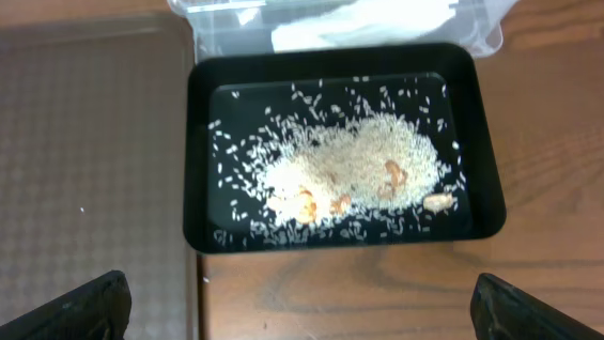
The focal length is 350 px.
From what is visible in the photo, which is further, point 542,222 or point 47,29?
point 47,29

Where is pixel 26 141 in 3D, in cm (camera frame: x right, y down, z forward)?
(-28.7, -2.9, 35.3)

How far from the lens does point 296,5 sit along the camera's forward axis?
311mm

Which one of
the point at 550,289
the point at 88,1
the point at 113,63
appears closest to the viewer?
the point at 550,289

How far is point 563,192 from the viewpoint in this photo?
33.4 cm

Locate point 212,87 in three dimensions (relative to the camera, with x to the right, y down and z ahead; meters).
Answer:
(-0.093, -0.086, 0.361)

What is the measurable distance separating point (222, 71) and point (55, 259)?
24.1 cm

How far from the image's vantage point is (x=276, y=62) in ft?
1.128

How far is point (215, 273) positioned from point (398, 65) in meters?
0.272

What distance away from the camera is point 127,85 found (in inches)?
14.57

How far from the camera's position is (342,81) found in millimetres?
367

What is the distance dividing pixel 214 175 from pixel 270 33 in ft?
0.479

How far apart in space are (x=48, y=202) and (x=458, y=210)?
396 millimetres

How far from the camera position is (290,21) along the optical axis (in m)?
0.323

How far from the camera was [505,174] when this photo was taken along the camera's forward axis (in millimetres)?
339

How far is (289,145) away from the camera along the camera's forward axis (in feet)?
1.140

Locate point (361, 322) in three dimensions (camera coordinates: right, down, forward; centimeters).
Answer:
(5.3, 13.5, 30.4)

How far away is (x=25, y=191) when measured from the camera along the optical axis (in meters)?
0.337

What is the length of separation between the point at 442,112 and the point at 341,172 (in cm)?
12.2

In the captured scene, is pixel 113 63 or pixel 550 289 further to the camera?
pixel 113 63

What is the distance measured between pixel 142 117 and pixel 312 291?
246mm

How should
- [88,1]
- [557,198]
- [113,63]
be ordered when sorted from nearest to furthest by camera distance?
[557,198]
[113,63]
[88,1]

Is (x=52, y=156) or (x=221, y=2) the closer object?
(x=52, y=156)
